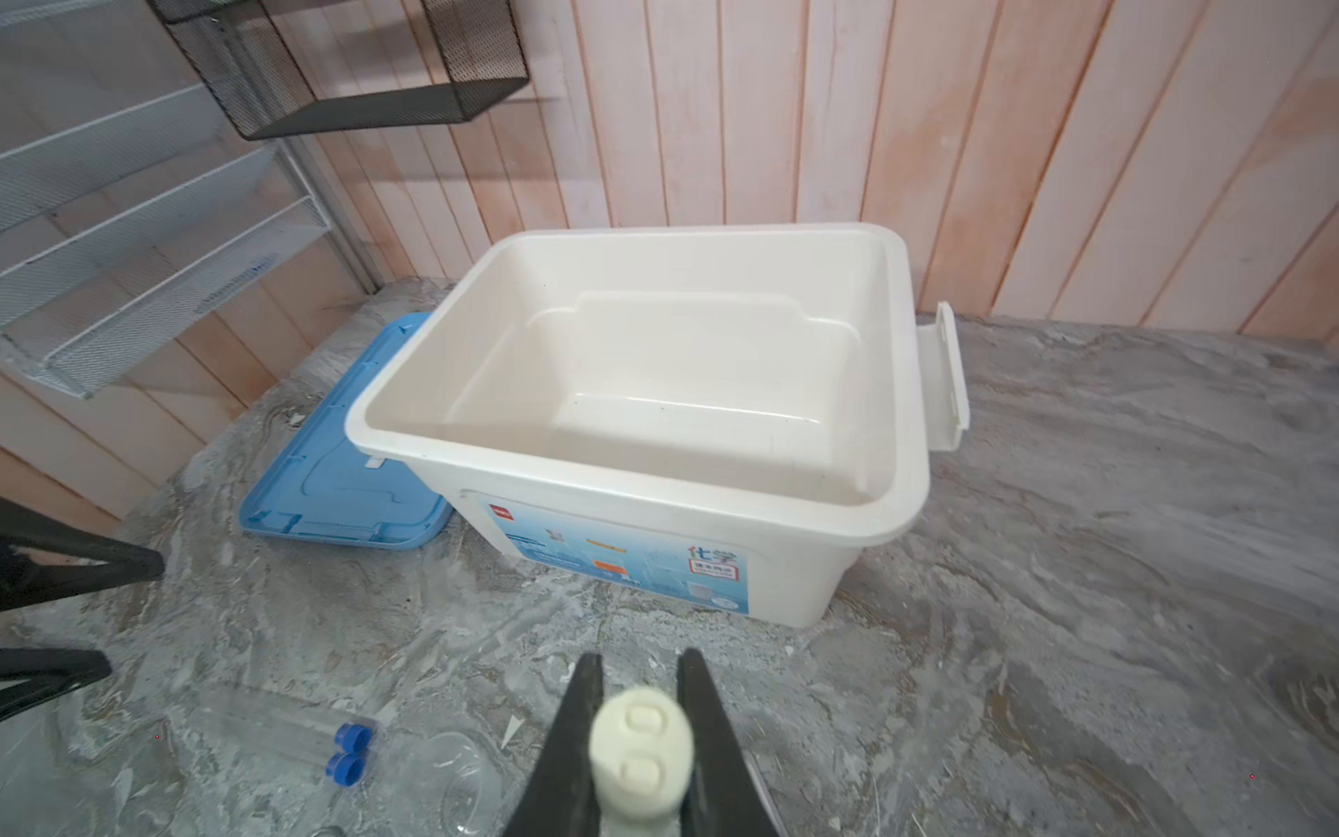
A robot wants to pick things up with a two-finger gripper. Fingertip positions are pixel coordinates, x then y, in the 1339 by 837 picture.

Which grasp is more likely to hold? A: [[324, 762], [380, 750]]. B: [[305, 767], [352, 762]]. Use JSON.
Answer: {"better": "A", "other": "finger_hits_object"}

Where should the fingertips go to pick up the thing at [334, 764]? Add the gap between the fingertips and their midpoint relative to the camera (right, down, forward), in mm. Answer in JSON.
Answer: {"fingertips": [[308, 762], [397, 747]], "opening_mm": 66, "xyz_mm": [-196, 224, 324]}

